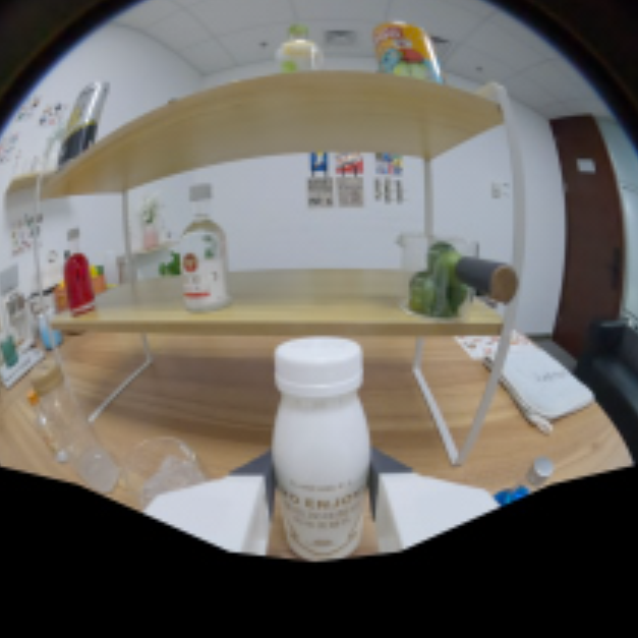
* **d(the wooden counter at pixel (218, 398), the two-tier shelf at pixel (300, 114)):** 351 millimeters
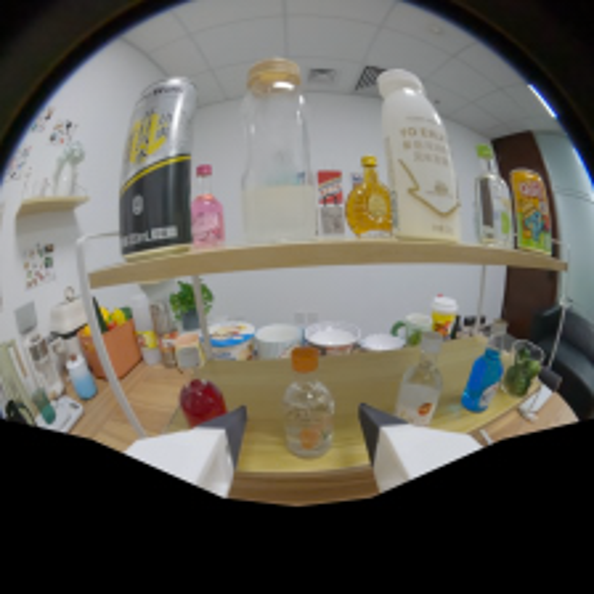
* **d(the large black-and-yellow can at pixel (157, 165), the blue bottle at pixel (483, 377)):** 319 millimeters
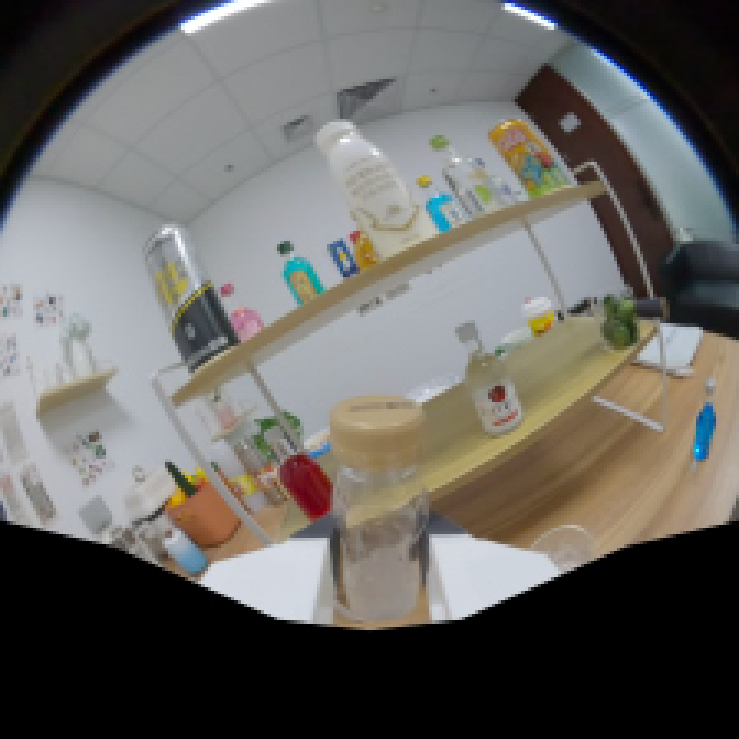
* **d(the colourful box at pixel (522, 156), the spot at pixel (186, 344)):** 351 millimeters
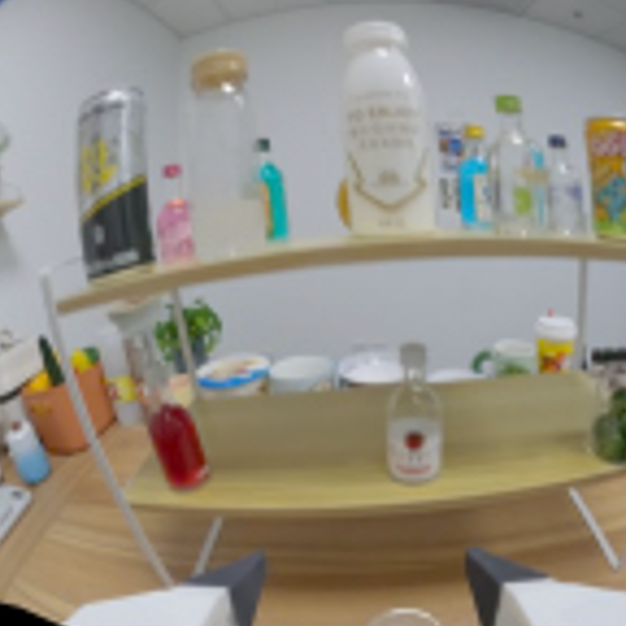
* **d(the yellow can at pixel (619, 176), the red label at pixel (410, 428)):** 230 millimeters
